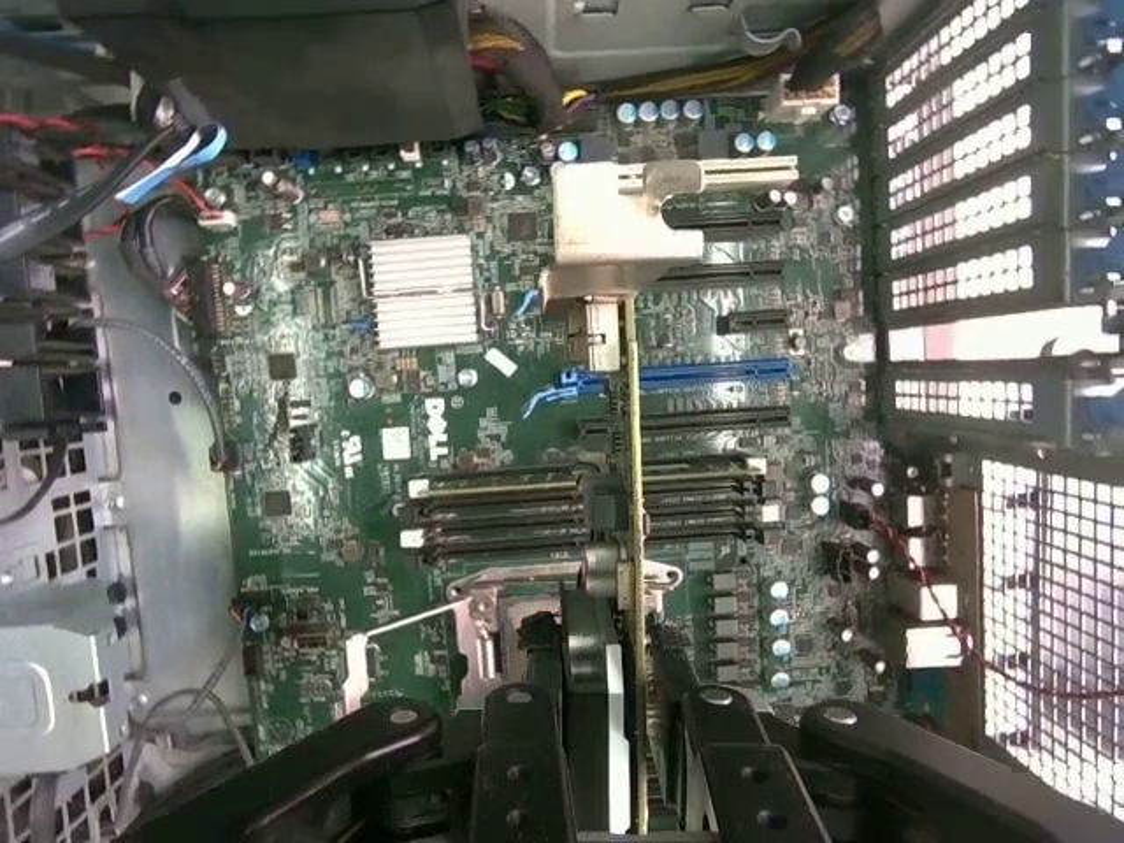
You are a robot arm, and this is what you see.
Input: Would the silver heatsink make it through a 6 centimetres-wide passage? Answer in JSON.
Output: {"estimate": true}
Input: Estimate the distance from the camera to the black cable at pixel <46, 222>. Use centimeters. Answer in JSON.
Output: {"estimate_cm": 19.5}
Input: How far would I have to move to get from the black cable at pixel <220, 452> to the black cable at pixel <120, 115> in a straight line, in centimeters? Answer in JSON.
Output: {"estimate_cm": 12.9}
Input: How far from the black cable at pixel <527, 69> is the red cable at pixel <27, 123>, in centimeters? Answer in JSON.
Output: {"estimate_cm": 17.1}
